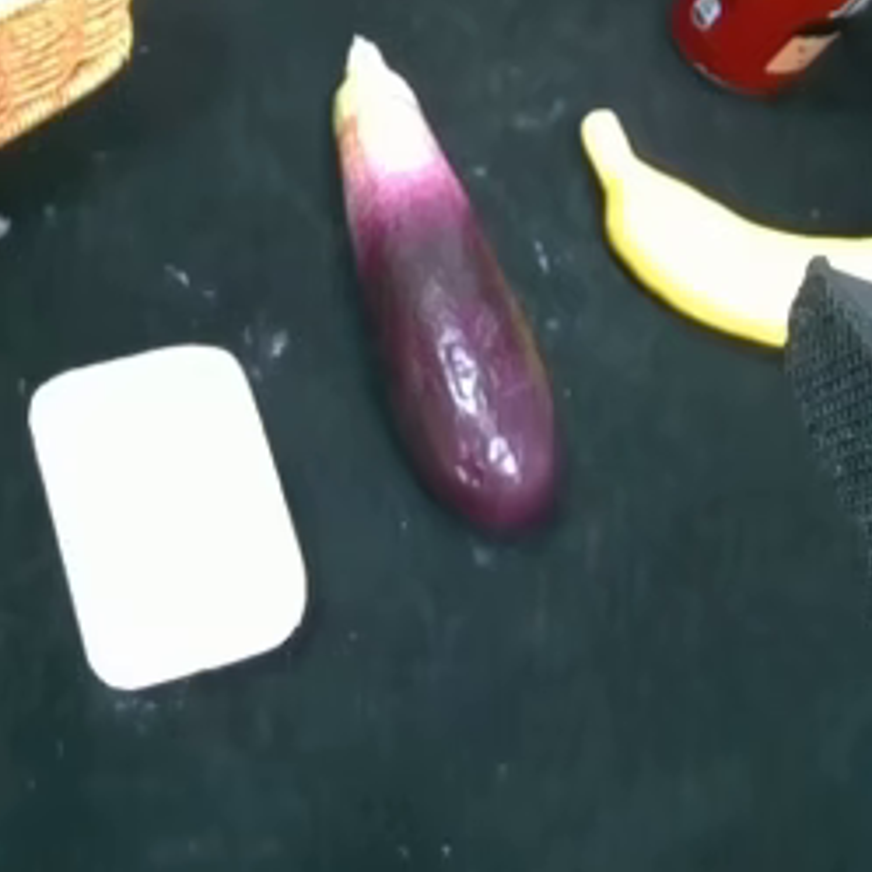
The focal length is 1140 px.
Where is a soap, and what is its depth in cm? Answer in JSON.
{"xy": [169, 509], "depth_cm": 29.6}
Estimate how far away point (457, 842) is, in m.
0.300
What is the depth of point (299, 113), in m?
0.382
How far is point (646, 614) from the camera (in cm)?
33.8
